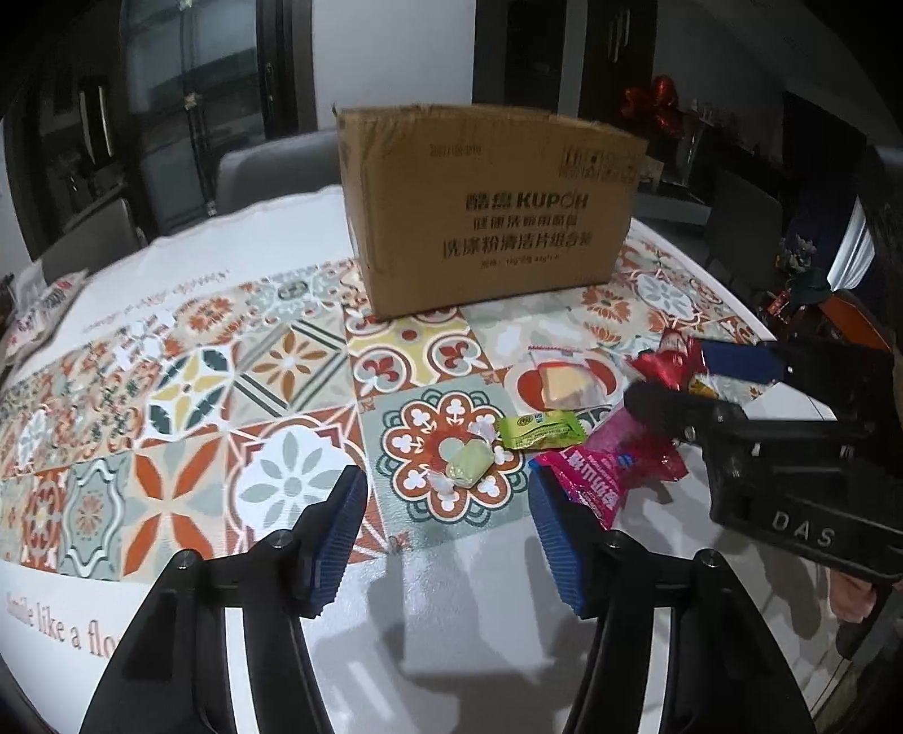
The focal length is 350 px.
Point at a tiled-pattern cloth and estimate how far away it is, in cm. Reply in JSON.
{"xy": [187, 390], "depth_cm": 21.3}
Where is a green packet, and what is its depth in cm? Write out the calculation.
Pixel: (539, 428)
Edges: (498, 437), (585, 426)
Size in the image = √((585 - 498)² + (437 - 426)²) = 88 px
Actual size ≈ 5.0 cm
Depth = focal length × actual size / size in the image = 350 × 5.0 / 88 = 19.9 cm
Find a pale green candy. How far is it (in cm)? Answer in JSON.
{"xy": [467, 462], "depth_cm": 17.3}
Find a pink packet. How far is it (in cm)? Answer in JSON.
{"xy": [607, 469], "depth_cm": 15.2}
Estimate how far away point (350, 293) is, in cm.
29.0
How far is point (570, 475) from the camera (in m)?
0.166
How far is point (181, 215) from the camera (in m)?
1.039
